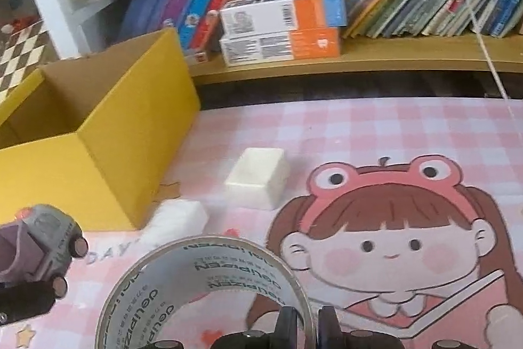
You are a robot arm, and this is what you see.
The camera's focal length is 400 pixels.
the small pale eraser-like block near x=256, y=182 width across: 5 cm
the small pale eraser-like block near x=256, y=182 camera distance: 33 cm
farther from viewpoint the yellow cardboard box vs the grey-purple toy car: the yellow cardboard box
